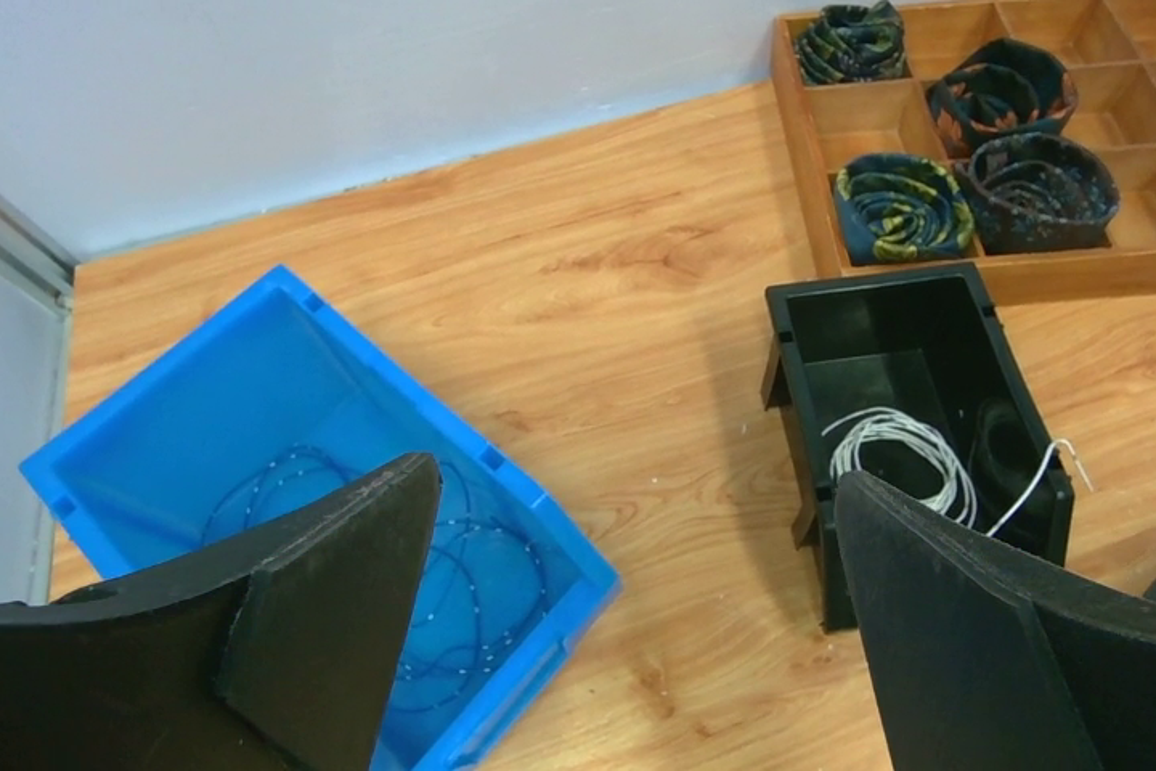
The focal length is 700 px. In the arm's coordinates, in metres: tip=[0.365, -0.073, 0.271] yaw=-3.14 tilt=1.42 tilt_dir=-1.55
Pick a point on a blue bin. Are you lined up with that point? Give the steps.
Blue bin: at (273, 408)
Spot straight below the gripper: (671, 676)
Gap right in the picture ≈ -0.231 m
Gap up in the picture ≈ 0.133 m
Picture right, in the arm's axes = (cos(yaw), sin(yaw)) = (cos(-3.14), sin(-3.14)) = (-1.000, -0.002)
Picture up, in the arm's axes = (-sin(yaw), cos(yaw)) = (0.002, -1.000)
Move = gap right × picture right + gap up × picture up = -0.231 × (-1.000, -0.002) + 0.133 × (0.002, -1.000) = (0.231, -0.133) m
Target = tip + move = (0.365, -0.073) + (0.231, -0.133) = (0.596, -0.206) m
Length of the move = √(0.231² + (-0.133)²) = 0.267 m
Lined up (within 0.02 m)? 0.267 ≥ 0.02, so no
